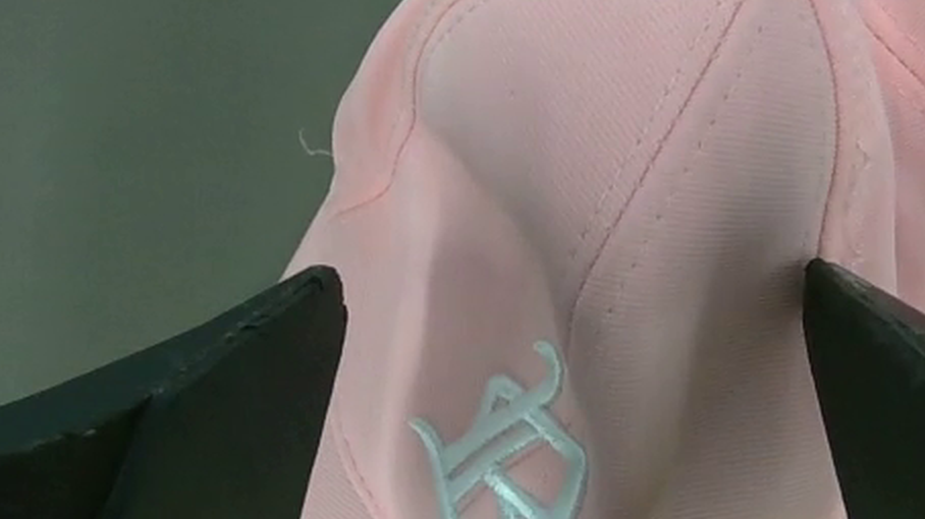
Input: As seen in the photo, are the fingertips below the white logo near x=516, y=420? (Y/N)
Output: N
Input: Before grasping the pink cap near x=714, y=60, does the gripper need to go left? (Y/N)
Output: N
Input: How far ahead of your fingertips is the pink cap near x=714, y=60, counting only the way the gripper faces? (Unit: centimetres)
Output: 2.1 cm
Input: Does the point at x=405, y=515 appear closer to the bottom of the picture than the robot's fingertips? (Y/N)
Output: Y
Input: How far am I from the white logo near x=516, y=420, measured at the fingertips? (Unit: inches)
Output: 1.1 in
